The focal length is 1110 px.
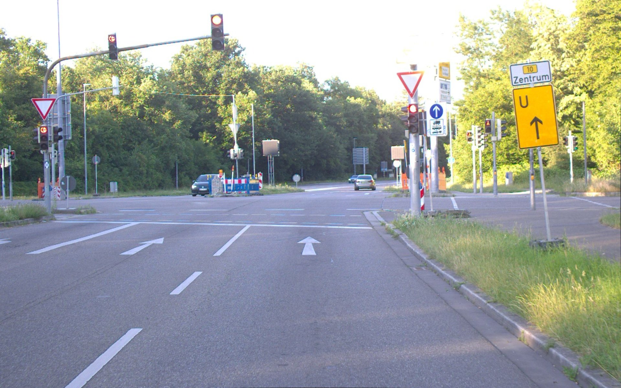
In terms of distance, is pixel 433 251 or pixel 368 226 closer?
pixel 433 251

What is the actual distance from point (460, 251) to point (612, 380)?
887 centimetres

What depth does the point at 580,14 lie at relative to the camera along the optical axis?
252 ft

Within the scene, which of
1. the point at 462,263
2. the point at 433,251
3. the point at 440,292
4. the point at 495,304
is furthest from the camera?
the point at 433,251

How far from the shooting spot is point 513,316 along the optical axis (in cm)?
1106

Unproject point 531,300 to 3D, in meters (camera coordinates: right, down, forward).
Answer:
(2.12, 1.04, 10.55)

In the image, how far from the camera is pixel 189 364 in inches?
338

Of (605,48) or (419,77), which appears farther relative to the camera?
(605,48)

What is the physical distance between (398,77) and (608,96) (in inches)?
2032

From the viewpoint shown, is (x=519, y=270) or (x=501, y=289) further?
(x=519, y=270)

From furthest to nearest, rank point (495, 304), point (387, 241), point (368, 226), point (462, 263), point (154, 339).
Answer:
point (368, 226)
point (387, 241)
point (462, 263)
point (495, 304)
point (154, 339)

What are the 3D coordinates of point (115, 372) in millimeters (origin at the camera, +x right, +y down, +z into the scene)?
(-1449, 1364, 8312)

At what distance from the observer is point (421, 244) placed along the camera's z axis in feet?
69.7

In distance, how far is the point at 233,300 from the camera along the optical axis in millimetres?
12955

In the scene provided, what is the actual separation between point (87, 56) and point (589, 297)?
2890 centimetres

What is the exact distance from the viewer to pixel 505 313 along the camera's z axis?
36.8ft

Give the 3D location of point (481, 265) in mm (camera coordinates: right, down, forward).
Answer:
(2187, 954, 14007)

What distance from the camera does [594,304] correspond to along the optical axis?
10.6m

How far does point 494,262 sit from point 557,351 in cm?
525

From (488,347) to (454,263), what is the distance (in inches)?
280

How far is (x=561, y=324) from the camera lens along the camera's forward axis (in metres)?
9.54

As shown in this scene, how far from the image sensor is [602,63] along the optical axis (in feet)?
254

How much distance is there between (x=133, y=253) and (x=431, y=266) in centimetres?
560
